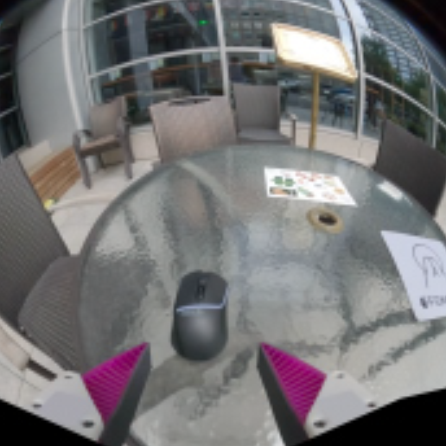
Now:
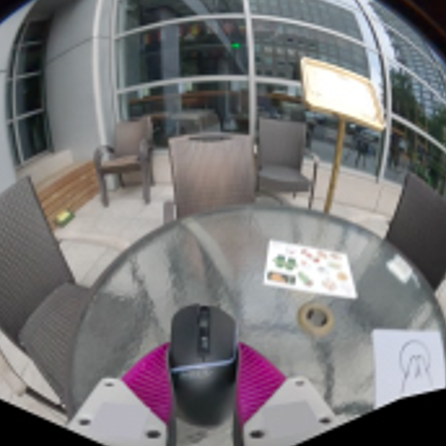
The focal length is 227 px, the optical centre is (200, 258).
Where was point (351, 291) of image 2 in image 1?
[350, 201]
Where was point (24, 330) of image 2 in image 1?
[23, 312]
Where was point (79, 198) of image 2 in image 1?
[61, 185]
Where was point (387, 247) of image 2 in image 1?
[375, 175]
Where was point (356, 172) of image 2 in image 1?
[334, 129]
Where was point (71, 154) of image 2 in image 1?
[48, 144]
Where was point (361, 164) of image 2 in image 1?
[338, 124]
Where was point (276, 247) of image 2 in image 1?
[271, 172]
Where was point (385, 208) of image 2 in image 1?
[366, 163]
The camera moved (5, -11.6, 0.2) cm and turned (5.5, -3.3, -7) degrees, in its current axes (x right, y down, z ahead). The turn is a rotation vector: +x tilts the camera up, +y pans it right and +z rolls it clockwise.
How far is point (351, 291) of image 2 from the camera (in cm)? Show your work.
Same point in image 1: (350, 201)
Lens distortion: too large to triangulate
Depth by eye: about 40.8 cm
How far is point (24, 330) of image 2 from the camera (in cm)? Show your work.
Same point in image 1: (23, 312)
Lens distortion: too large to triangulate
Depth by eye: about 74.4 cm
